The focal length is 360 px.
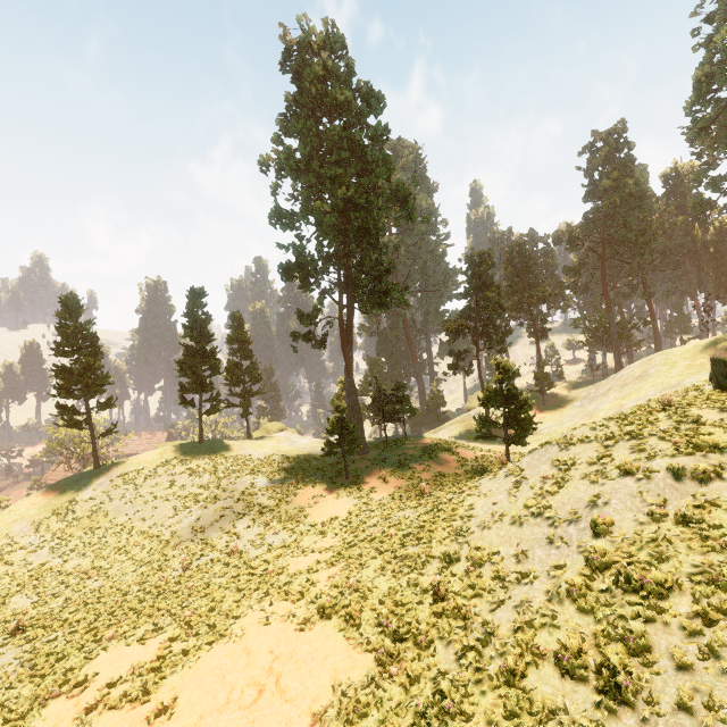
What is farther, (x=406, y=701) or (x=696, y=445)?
(x=696, y=445)

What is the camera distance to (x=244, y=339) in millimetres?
45781

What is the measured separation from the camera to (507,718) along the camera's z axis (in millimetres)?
7191

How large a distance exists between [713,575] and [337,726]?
28.8ft

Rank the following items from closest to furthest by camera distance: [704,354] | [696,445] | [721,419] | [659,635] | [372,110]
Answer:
[659,635] < [696,445] < [721,419] < [372,110] < [704,354]

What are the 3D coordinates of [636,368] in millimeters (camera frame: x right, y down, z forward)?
(32576, 610, 43344)

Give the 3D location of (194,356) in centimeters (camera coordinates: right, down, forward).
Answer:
(-1803, -79, 3884)

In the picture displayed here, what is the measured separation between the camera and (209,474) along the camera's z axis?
3234 centimetres

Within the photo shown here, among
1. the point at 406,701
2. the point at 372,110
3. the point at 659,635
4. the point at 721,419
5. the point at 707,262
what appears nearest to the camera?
the point at 659,635

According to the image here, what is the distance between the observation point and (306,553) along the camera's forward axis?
18172 mm

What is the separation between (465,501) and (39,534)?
3139 centimetres

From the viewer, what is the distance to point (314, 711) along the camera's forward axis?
29.5 feet

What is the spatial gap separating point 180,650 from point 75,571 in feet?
54.7

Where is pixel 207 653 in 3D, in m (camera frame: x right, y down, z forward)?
(-5.10, 9.48, 11.87)

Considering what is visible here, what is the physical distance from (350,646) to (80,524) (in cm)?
2768

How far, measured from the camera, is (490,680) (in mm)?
7961

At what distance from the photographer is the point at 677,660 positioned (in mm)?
6340

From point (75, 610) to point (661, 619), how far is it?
2319cm

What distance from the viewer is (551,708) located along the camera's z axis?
22.8 feet

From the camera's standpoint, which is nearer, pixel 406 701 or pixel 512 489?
pixel 406 701

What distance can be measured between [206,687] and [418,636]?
6.31m

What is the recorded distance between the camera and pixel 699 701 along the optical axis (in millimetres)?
5695

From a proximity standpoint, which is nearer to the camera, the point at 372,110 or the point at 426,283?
the point at 372,110
